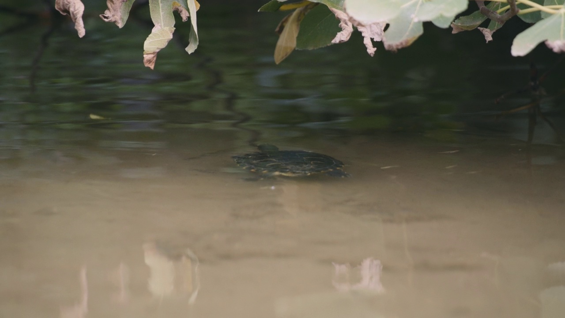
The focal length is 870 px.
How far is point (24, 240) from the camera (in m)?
1.07
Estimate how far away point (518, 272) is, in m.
1.01
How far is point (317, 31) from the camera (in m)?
1.15
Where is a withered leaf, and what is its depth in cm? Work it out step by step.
Pixel: (156, 44)
Edge pixels: (144, 64), (167, 26)
Size in pixels = √((167 - 144)² + (64 - 26)²) = 44 px
True size ≈ 5.2 cm
Depth = focal length × true size / size in pixels = 870 × 5.2 / 44 = 102.8 cm
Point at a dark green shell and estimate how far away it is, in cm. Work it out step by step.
Pixel: (290, 162)
Edge pixels: (232, 157), (343, 166)
Size in pixels = √((343 - 232)² + (166 - 157)²) = 111 px
True size ≈ 17.2 cm
Depth = focal length × true size / size in pixels = 870 × 17.2 / 111 = 134.8 cm
